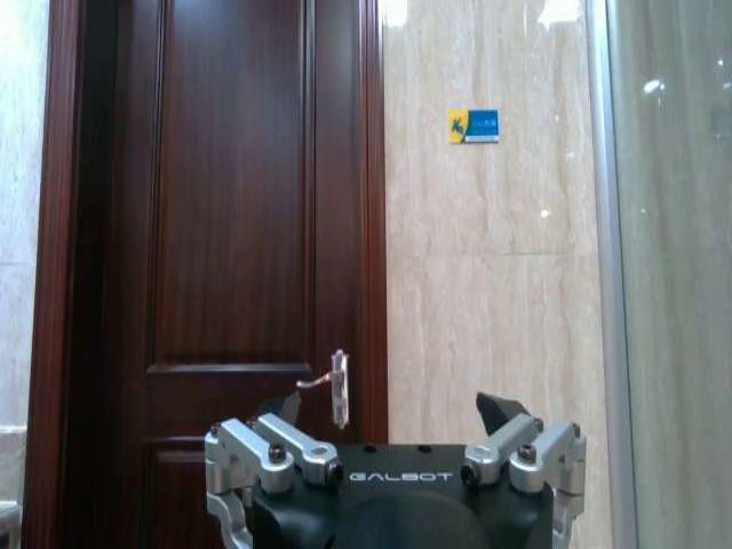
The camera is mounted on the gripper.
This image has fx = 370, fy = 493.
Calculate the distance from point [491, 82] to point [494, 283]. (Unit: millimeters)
Approx. 366 mm.
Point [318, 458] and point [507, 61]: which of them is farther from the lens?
Point [507, 61].
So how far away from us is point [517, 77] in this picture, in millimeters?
Approx. 897 mm.
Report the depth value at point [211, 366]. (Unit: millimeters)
Approx. 959 mm.
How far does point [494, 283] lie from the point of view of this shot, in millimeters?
Approx. 855 mm.
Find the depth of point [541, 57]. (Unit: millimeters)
Approx. 902 mm.
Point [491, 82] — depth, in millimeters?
Approx. 898 mm.
